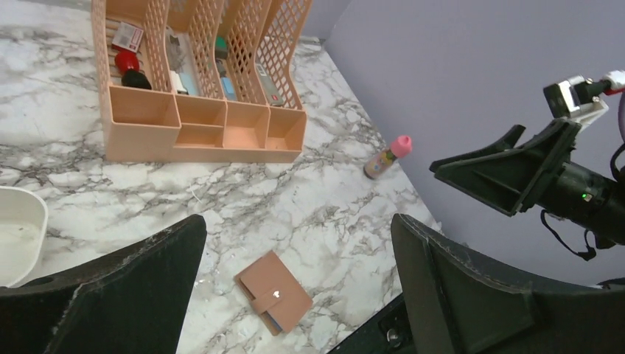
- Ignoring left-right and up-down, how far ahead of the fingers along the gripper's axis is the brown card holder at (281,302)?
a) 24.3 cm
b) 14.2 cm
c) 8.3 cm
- c
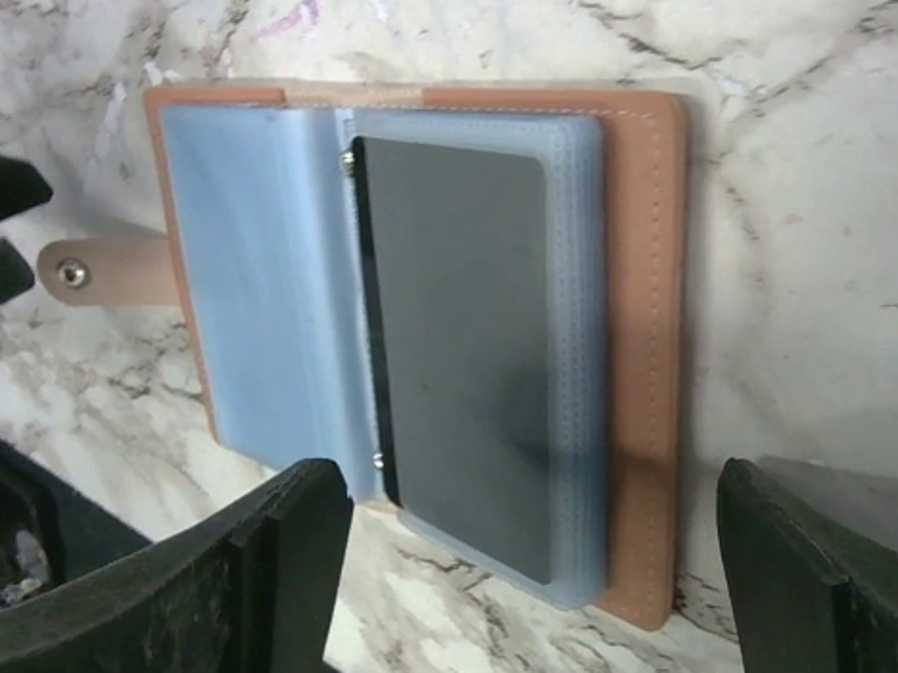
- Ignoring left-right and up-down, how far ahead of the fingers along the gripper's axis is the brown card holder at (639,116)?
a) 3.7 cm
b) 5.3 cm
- a
